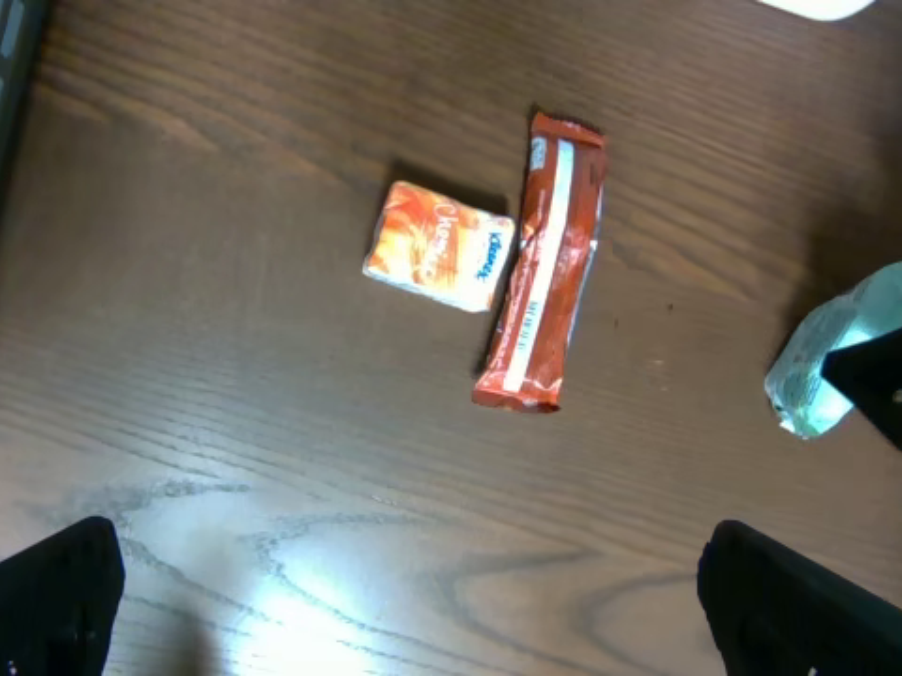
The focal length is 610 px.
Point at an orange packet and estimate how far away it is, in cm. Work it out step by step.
Pixel: (521, 378)
Edges: (515, 408), (577, 125)
Size in pixels = √((577 − 515)² + (408 − 125)²) = 290 px
Real size ≈ 17.1 cm
Distance = focal length × real size / size in pixels = 610 × 17.1 / 290 = 36.0 cm
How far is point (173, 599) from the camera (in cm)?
35.5
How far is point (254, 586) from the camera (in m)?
0.361
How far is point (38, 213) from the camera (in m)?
0.333
